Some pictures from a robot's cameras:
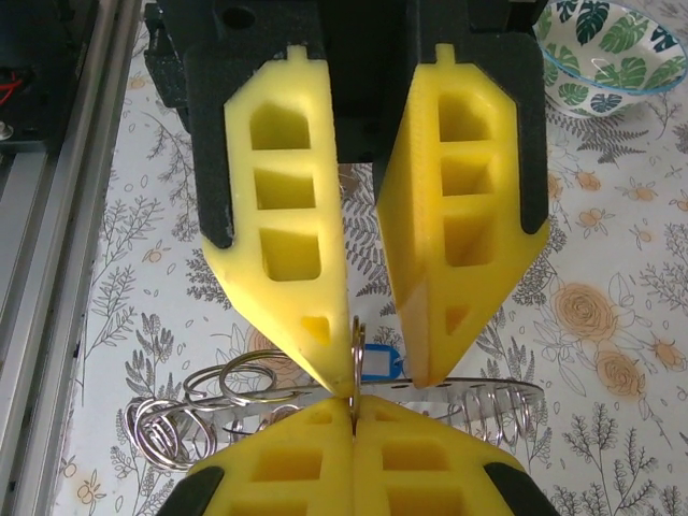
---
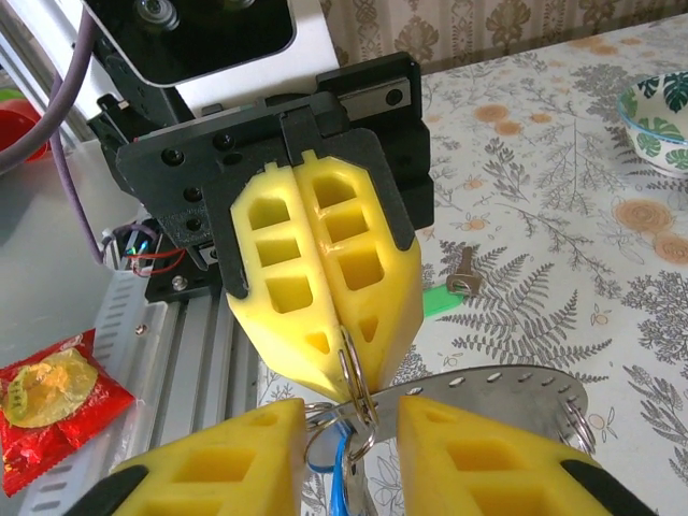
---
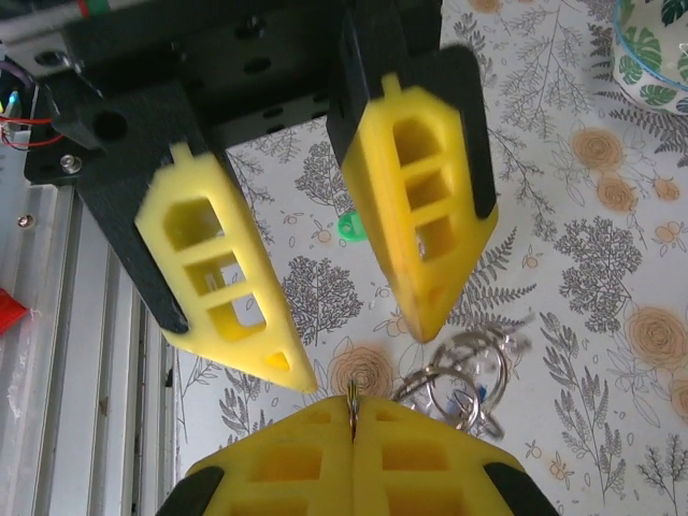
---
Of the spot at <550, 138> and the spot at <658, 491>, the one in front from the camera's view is the spot at <658, 491>.
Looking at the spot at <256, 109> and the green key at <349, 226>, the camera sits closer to the spot at <256, 109>.
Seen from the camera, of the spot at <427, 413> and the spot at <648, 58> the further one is the spot at <648, 58>.
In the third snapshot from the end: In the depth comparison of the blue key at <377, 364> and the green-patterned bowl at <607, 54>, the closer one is the blue key.
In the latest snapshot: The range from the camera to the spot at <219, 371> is ten inches.
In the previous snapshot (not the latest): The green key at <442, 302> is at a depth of twelve inches.
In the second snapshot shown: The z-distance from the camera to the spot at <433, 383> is four inches.
